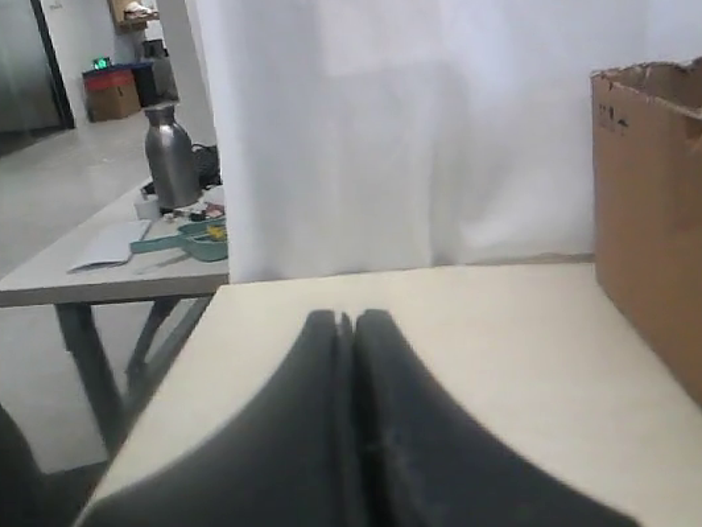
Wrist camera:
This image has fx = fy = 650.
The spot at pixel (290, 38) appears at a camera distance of 58.4 centimetres.
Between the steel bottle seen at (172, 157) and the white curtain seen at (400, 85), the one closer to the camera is the white curtain.
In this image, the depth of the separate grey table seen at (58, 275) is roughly 82.3 centimetres.
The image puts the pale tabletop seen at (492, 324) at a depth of 57.1 centimetres.
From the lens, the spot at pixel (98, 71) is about 527.7 centimetres away.
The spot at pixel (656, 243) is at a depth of 45.5 centimetres.
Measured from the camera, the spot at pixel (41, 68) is 507.3 centimetres away.
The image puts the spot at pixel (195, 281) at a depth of 77.3 centimetres.
